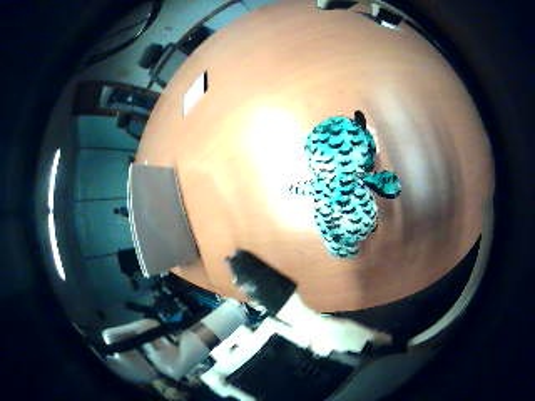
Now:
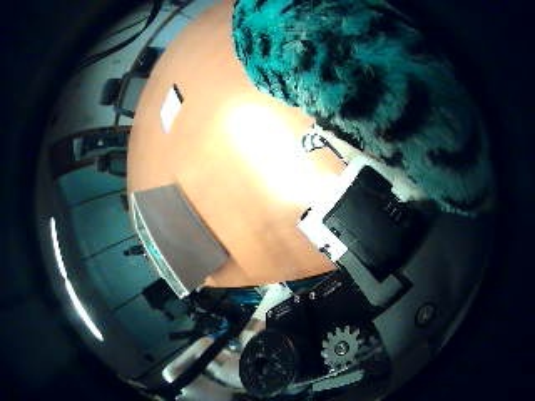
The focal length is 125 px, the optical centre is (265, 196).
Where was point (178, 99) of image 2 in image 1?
[203, 87]
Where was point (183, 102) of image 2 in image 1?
[206, 92]
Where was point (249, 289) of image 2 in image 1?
[209, 293]
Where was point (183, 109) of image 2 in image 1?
[204, 98]
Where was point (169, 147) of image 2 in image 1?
[181, 131]
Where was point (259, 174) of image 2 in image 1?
[249, 189]
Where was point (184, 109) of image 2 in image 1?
[205, 99]
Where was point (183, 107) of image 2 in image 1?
[204, 97]
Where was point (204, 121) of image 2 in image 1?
[218, 117]
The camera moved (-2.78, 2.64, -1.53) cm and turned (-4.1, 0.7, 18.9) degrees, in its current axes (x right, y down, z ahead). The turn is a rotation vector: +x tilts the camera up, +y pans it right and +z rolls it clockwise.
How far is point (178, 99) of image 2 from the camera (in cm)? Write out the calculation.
In image 1: (203, 87)
Lens distortion: too large to triangulate
Depth ≈ 31.1 cm
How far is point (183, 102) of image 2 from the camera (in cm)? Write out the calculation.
In image 1: (206, 92)
Lens distortion: too large to triangulate
Depth ≈ 30.6 cm
